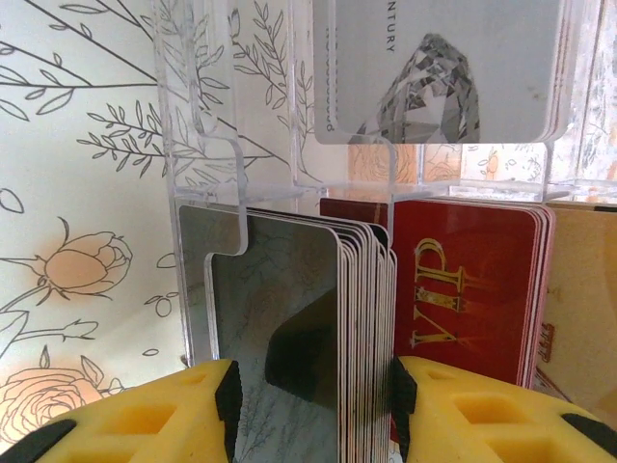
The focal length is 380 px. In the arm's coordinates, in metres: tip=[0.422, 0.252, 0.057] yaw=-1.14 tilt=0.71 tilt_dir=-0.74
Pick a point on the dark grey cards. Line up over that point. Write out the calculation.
Dark grey cards: at (279, 328)
Spot straight below the gripper: (316, 374)
Error right in the image: about -0.009 m
Error up in the image: about 0.015 m
Image right, in the arm's axes = (cos(yaw), sin(yaw)) = (cos(-1.14), sin(-1.14)) = (0.418, -0.909)
Image up, in the arm's axes = (-sin(yaw), cos(yaw)) = (0.909, 0.418)
Move = error right * image right + error up * image up = -0.009 * (0.418, -0.909) + 0.015 * (0.909, 0.418) = (0.010, 0.014) m
Goal = tip + move = (0.422, 0.252) + (0.010, 0.014) = (0.432, 0.266) m
Length of the move = sqrt(0.010^2 + 0.014^2) = 0.017 m
Lined up before moving (within 0.02 m)? 0.017 < 0.02, so yes
